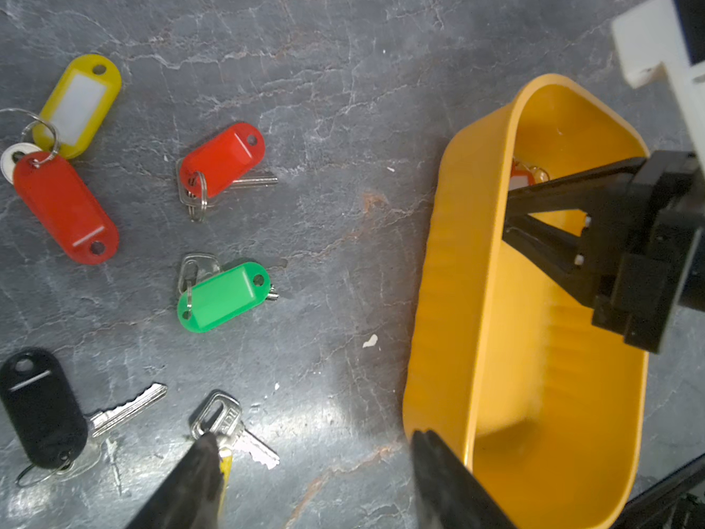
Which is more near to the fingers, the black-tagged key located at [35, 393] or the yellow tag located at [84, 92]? the black-tagged key
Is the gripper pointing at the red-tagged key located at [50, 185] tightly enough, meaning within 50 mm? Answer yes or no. no
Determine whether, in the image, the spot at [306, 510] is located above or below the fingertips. below
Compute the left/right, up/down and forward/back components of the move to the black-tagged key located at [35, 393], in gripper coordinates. left: 118 mm, down: 31 mm, forward: 44 mm
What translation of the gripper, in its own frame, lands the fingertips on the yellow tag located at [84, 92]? left: 101 mm, up: 73 mm, forward: 104 mm
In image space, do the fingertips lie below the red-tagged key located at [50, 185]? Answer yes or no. yes
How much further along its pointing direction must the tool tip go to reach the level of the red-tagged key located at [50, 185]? 79 mm
